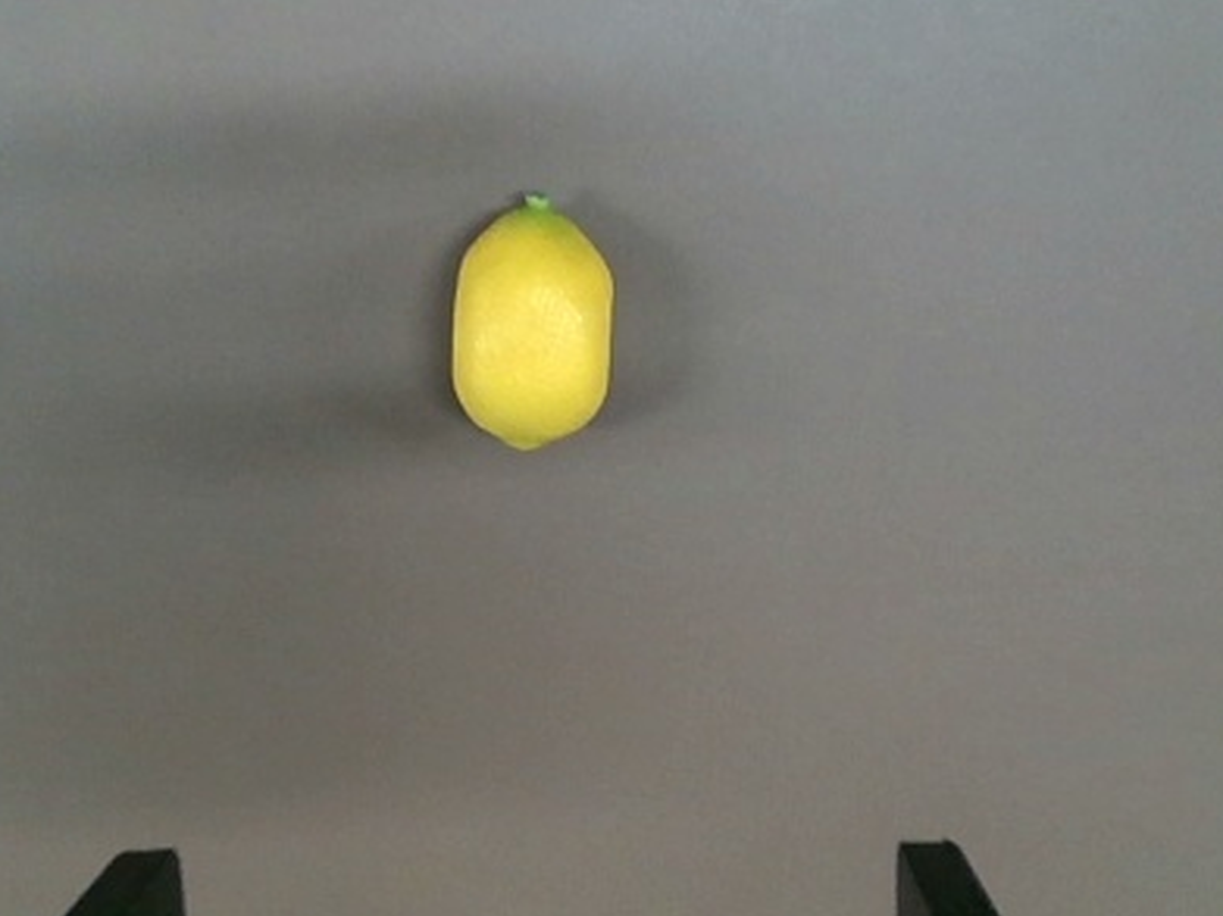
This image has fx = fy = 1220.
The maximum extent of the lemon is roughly 93 mm.
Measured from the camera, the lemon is 419 mm away.
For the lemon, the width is 55 mm.
